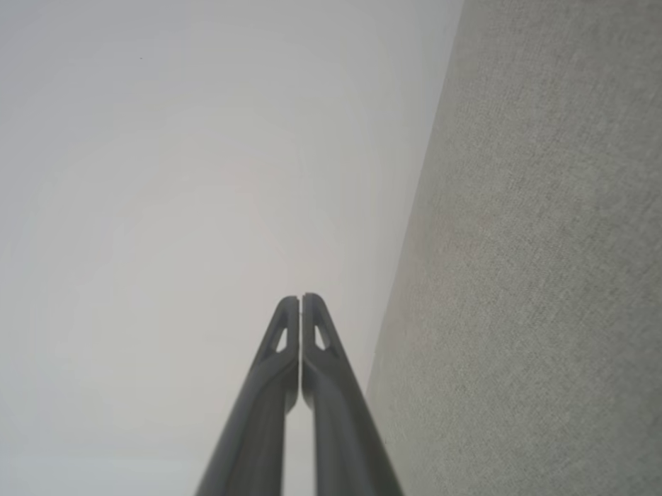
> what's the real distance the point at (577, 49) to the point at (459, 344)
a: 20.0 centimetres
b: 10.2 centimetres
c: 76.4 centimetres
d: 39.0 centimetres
a: 20.0 centimetres
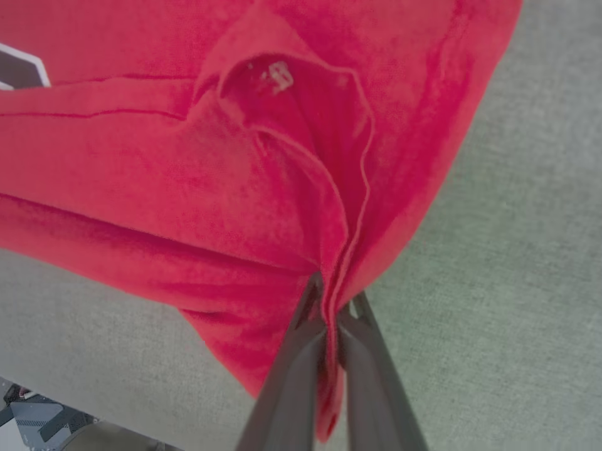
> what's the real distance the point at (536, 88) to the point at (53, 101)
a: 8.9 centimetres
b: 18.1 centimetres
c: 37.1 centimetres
b: 18.1 centimetres
